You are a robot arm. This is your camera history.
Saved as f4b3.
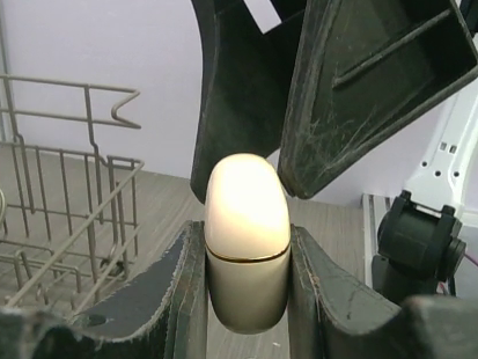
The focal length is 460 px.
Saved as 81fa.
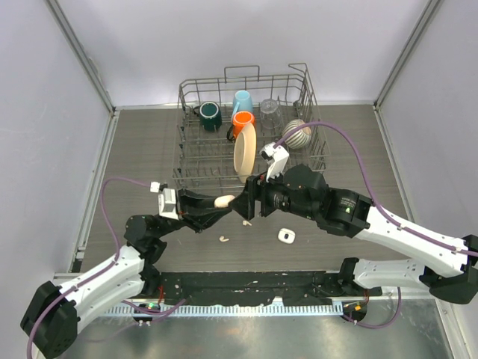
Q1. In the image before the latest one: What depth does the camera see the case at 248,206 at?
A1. 11.1 cm

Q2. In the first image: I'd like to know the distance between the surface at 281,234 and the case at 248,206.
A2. 1.1 cm

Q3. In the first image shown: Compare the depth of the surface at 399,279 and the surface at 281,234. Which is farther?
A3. the surface at 399,279

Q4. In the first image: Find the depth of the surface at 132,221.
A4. 68.8 cm

